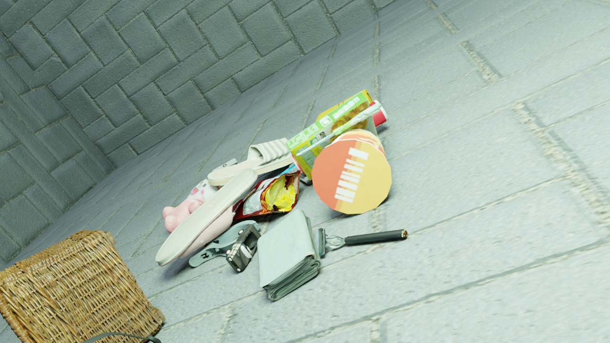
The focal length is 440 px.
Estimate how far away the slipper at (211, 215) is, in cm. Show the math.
Edge pixels: (155, 257), (257, 177)
Physical size parallel to the image plane ≈ 27.0 cm
Size in the image = √((257 − 155)² + (257 − 177)²) = 130 px
Distance from the camera = focal length × physical size ÷ size in the image = 440 × 27.0 ÷ 130 = 91.4 cm
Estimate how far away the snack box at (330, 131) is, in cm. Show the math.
Edge pixels: (295, 163), (380, 104)
Physical size parallel to the image plane ≈ 19.8 cm
Size in the image = √((380 − 295)² + (163 − 104)²) = 103 px
Distance from the camera = focal length × physical size ÷ size in the image = 440 × 19.8 ÷ 103 = 84.6 cm
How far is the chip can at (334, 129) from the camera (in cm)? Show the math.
Edge pixels: (295, 162), (380, 104)
Physical size parallel to the image plane ≈ 21.8 cm
Size in the image = √((380 − 295)² + (162 − 104)²) = 103 px
Distance from the camera = focal length × physical size ÷ size in the image = 440 × 21.8 ÷ 103 = 93.1 cm
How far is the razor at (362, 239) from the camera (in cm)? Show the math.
Edge pixels: (318, 238), (406, 238)
Physical size parallel to the image plane ≈ 12.6 cm
Size in the image = 406 − 318 = 88 px
Distance from the camera = focal length × physical size ÷ size in the image = 440 × 12.6 ÷ 88 = 63.0 cm
